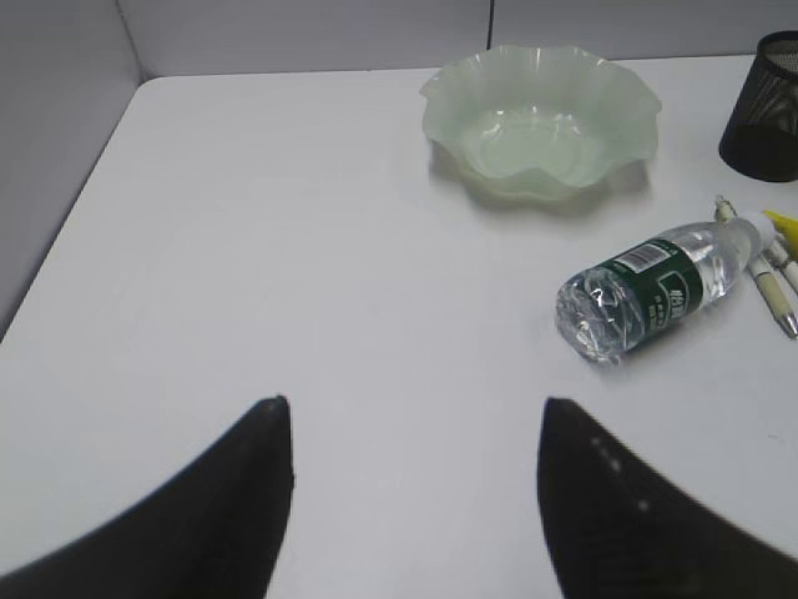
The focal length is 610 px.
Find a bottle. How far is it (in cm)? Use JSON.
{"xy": [648, 288], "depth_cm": 39.4}
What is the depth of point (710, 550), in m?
0.070
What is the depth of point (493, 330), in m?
0.445
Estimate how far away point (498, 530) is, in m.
0.348
